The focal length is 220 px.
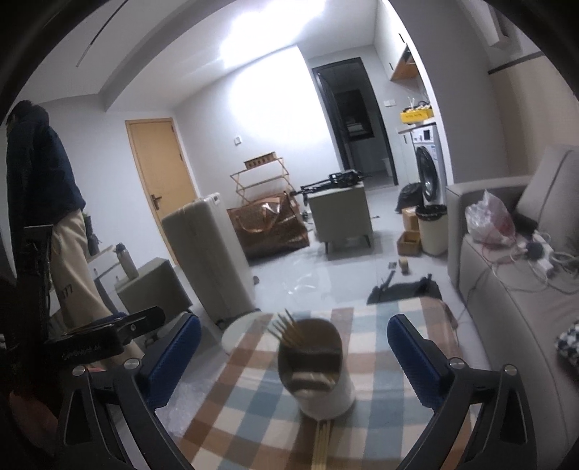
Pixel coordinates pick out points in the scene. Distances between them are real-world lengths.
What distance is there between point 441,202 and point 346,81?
3275 mm

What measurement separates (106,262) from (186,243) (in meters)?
1.04

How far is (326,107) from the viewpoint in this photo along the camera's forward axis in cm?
238.1

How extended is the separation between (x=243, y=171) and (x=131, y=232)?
149.9cm

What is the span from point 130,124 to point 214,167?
1.39 meters

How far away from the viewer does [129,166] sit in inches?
76.37

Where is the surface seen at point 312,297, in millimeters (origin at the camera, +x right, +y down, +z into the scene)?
(101, 280, 1330)

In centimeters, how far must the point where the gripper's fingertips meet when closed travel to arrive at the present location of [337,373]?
25.9

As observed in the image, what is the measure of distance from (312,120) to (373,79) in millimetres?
1225

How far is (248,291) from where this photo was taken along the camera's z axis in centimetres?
123.8

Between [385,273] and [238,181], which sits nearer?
[385,273]

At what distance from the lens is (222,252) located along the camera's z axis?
3.594 ft

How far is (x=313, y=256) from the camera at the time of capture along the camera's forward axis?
182.3 cm

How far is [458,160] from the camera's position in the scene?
104.6cm

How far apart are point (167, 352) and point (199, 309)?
1.66 meters

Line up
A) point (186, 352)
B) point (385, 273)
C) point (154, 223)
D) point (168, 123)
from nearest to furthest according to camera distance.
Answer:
point (186, 352) → point (385, 273) → point (154, 223) → point (168, 123)

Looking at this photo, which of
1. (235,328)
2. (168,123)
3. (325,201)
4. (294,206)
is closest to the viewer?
(235,328)

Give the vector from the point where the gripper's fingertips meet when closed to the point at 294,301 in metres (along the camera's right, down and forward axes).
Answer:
(-0.010, 0.272, 1.221)

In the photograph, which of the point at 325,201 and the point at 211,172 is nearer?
the point at 325,201

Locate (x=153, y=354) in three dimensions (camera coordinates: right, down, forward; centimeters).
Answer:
(-6.2, 4.6, 7.6)

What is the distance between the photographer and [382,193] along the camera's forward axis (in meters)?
2.96

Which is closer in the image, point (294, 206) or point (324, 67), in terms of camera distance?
point (294, 206)

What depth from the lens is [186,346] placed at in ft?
0.31

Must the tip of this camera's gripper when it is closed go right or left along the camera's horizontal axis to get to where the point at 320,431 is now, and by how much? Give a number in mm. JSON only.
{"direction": "right", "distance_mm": 44}

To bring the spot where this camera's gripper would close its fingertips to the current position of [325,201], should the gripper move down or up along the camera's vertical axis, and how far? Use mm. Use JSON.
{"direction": "up", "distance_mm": 396}

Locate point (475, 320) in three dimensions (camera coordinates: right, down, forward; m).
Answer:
(0.717, 0.277, 0.642)

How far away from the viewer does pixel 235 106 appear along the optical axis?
7.961 feet
